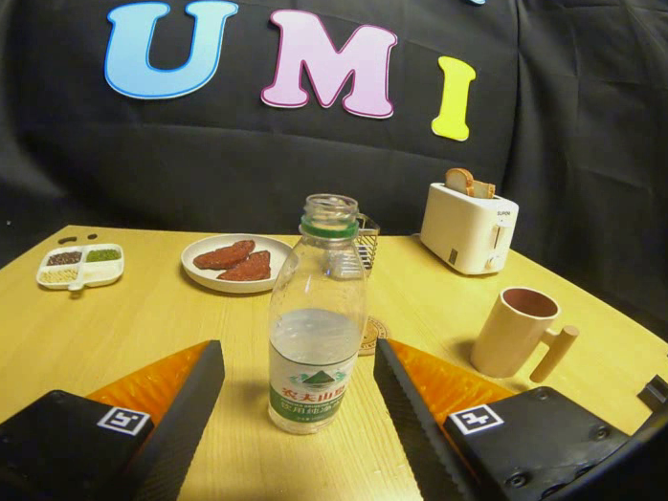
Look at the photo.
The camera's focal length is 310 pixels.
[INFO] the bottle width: 5.8 centimetres
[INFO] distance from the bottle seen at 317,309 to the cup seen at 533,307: 32.0 centimetres
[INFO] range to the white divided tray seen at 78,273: 41.0 centimetres
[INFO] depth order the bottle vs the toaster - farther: the toaster
